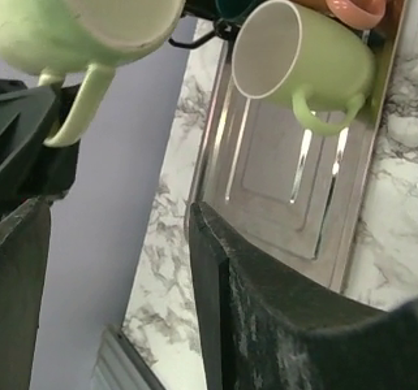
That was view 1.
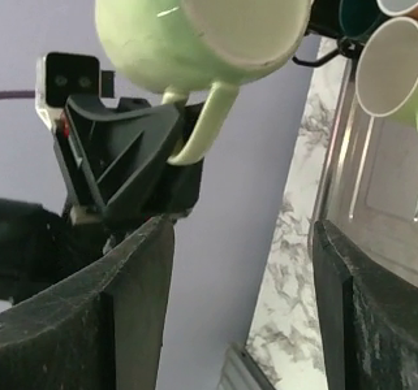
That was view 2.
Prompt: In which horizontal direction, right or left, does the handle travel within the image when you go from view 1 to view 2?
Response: Right

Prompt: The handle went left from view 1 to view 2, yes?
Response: No

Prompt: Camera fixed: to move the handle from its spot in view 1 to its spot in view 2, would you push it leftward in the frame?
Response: No

